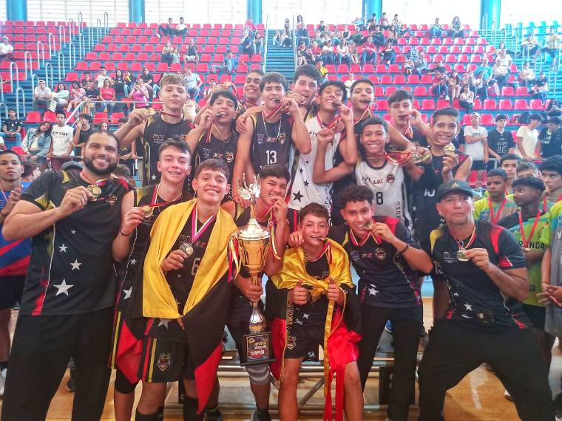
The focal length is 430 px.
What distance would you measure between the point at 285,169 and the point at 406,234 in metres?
1.03

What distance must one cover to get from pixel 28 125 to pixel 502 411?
12.7 m

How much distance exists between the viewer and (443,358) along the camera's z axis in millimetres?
2898

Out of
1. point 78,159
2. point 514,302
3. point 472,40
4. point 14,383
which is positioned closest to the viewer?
point 14,383

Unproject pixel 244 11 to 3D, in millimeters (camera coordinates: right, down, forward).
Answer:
(-1815, -9880, 21344)

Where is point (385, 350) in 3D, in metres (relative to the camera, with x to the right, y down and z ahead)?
(0.82, 1.10, 3.37)

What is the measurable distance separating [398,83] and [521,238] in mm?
12571

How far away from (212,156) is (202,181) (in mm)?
888

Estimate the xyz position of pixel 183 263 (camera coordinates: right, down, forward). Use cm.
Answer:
(-60, 32, 264)

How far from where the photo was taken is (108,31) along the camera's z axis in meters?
19.6

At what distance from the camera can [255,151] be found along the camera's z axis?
368 centimetres

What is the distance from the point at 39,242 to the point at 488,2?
72.4 ft

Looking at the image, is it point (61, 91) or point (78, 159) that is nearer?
point (78, 159)

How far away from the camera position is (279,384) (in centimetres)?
290

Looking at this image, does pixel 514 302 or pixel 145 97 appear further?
pixel 145 97

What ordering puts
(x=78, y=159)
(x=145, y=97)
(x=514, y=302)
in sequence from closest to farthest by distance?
(x=514, y=302)
(x=78, y=159)
(x=145, y=97)

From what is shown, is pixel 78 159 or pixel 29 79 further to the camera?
pixel 29 79

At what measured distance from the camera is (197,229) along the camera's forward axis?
2.71 m

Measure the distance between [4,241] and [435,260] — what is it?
3318 mm

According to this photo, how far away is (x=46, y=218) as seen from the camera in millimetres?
2488

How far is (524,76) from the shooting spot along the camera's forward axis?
14.9 m

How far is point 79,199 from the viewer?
2.41 metres

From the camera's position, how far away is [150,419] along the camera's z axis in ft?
8.76
